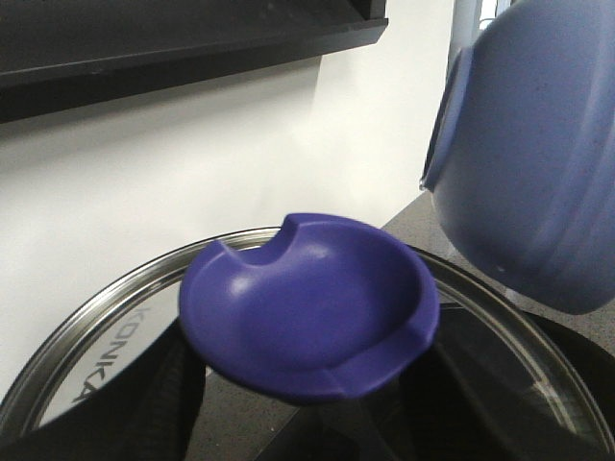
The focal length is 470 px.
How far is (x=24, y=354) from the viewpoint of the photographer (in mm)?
306

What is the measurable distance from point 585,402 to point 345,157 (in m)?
0.532

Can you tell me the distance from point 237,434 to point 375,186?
1.292ft

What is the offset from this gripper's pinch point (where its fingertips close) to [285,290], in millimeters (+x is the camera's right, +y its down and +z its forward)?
(-6, -12, 11)

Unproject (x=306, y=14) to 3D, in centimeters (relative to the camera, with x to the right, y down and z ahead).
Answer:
(-0.2, -15.7, 38.1)

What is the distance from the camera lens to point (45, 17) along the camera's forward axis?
227mm

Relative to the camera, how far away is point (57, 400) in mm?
70

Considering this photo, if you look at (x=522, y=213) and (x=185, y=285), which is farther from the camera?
(x=522, y=213)

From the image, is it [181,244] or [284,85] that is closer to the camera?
[181,244]

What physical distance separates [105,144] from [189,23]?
0.099m

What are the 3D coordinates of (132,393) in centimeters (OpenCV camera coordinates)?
(-3.4, 3.5, 9.1)

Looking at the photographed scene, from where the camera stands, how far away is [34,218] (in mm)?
292

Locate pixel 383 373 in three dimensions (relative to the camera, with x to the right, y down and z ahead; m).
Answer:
(0.016, 0.034, 0.101)

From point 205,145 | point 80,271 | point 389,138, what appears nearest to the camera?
point 80,271

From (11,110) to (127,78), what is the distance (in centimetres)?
6.0

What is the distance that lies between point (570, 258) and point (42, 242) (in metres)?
0.293

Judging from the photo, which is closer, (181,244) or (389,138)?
(181,244)

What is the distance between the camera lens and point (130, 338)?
90 mm

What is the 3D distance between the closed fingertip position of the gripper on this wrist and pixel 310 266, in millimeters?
25

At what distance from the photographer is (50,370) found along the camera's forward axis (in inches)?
6.14

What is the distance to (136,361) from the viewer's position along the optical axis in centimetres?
9.7

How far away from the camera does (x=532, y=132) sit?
191 mm

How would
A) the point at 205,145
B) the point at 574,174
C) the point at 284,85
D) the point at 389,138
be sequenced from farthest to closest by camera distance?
1. the point at 389,138
2. the point at 284,85
3. the point at 205,145
4. the point at 574,174

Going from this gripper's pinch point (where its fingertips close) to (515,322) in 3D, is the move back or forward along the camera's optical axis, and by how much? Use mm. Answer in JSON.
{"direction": "forward", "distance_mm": 54}

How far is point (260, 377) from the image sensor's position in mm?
100

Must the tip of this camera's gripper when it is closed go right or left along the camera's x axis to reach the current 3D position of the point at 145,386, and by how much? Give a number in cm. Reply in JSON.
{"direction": "left", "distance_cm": 3.2}

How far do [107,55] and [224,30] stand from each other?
0.304ft
